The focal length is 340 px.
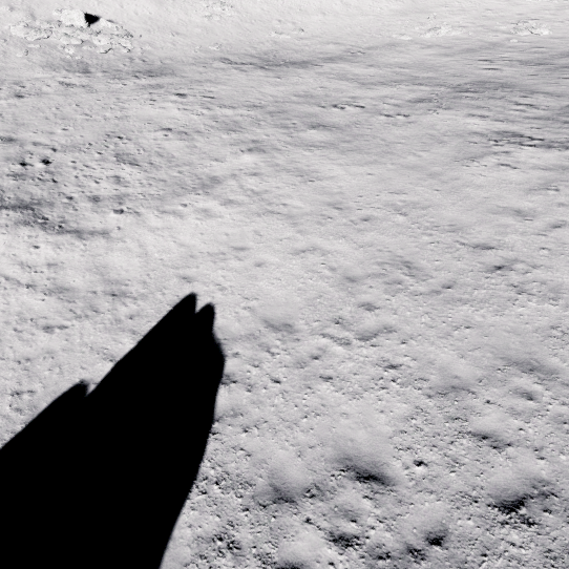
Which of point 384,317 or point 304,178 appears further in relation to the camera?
point 304,178

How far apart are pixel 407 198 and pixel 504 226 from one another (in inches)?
135

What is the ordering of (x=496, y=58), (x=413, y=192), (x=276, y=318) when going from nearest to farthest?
1. (x=276, y=318)
2. (x=413, y=192)
3. (x=496, y=58)

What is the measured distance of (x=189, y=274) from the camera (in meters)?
11.5

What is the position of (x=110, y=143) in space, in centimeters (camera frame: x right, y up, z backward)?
(-921, 756, -1831)

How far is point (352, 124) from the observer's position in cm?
1759

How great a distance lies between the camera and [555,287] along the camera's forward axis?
8.28m

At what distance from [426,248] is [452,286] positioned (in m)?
1.80

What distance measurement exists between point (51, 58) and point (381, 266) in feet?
117

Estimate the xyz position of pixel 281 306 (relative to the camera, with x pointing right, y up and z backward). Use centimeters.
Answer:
(-5, -62, -989)

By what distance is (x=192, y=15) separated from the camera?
36457 millimetres

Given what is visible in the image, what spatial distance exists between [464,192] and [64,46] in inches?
1464

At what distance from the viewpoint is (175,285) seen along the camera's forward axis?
11196mm

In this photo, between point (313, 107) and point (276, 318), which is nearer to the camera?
point (276, 318)

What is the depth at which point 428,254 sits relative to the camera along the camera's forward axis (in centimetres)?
1018

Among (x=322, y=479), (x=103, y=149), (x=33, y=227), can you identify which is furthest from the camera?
(x=103, y=149)

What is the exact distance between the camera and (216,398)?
8.11 metres

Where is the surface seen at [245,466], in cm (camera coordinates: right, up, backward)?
(-76, -363, -688)

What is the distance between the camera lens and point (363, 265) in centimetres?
1044

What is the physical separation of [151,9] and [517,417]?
157 ft

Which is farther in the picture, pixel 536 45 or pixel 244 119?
pixel 536 45

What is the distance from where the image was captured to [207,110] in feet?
67.6

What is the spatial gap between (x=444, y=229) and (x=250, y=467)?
9.07 metres
